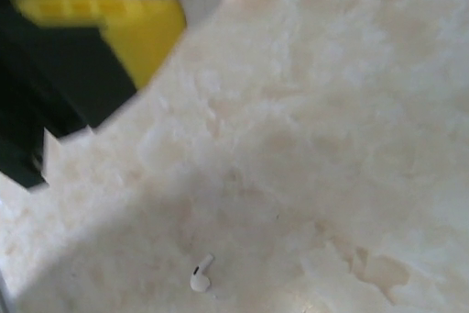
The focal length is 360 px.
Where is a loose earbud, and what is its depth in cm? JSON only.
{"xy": [201, 275], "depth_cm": 30.2}
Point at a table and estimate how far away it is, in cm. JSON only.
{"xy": [360, 115], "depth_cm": 30.8}
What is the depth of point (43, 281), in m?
0.385
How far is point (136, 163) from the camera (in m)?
0.398
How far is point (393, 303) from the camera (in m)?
0.243
